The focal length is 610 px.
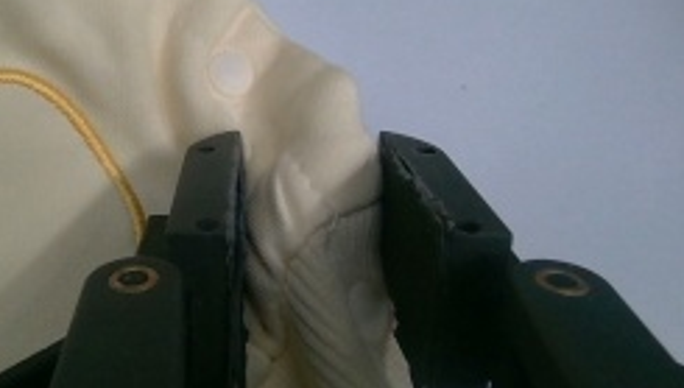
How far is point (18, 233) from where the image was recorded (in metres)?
0.083

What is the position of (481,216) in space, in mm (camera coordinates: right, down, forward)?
(17, 3, 77)

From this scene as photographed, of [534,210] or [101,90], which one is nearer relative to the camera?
[101,90]

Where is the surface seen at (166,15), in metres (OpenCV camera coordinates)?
(-0.030, -0.031, 0.099)

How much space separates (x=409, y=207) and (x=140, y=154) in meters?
0.042

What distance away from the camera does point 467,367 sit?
7.8cm

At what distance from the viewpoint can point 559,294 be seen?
6.9 cm

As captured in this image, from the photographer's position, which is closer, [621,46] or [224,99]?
[224,99]

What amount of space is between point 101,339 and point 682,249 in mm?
163

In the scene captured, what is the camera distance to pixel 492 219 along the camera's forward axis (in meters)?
0.077

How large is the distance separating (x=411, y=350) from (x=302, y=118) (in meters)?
0.039

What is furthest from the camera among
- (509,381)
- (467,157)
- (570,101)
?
(570,101)

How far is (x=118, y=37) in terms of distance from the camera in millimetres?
94

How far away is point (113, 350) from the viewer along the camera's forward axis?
55mm

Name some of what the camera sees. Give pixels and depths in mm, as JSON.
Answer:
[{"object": "ribbed cuff", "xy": [322, 341], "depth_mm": 84}]

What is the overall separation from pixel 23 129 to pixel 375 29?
0.293ft

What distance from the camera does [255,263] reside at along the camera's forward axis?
0.090 meters

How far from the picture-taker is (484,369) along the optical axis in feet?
0.257
